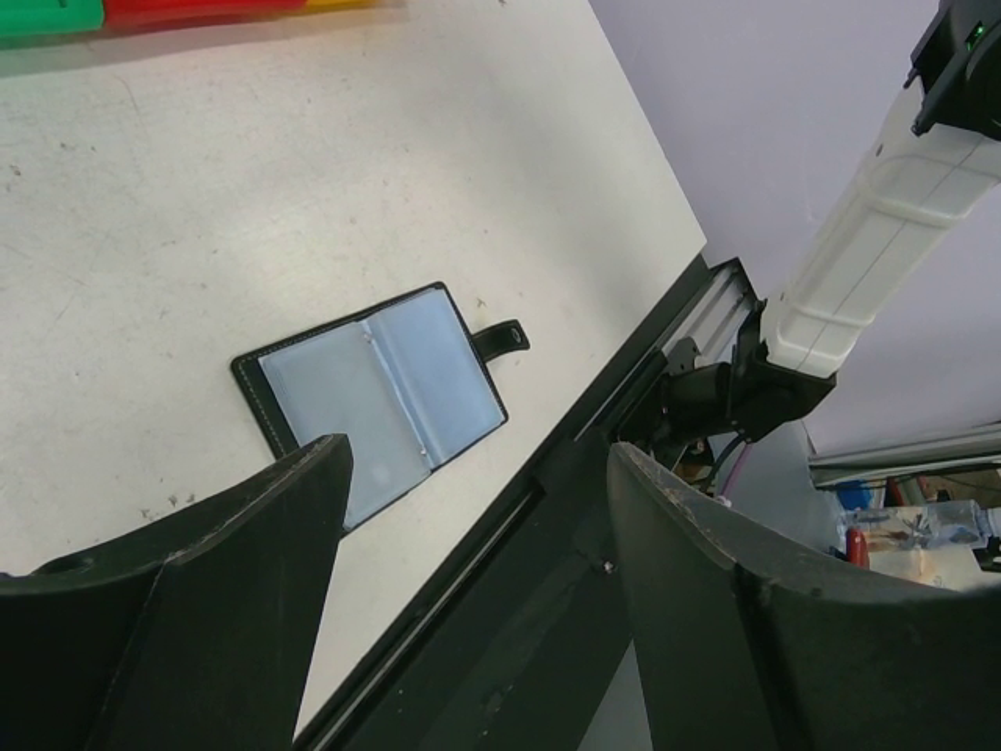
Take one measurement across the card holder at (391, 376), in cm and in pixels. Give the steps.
Actual span ≈ 10.1 cm
Edge pixels: (349, 317), (445, 462)
Span in the image = √((445 - 349)² + (462 - 317)²) = 174 px
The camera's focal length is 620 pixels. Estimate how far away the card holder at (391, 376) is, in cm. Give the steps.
Distance = focal length · actual span / span in the image = 620 · 10.1 / 174 = 36.0 cm
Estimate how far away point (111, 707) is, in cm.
6.4
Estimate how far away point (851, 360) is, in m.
0.757
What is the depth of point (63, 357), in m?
0.247
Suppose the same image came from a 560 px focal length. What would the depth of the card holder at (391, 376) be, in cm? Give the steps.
Distance = focal length · actual span / span in the image = 560 · 10.1 / 174 = 32.5 cm
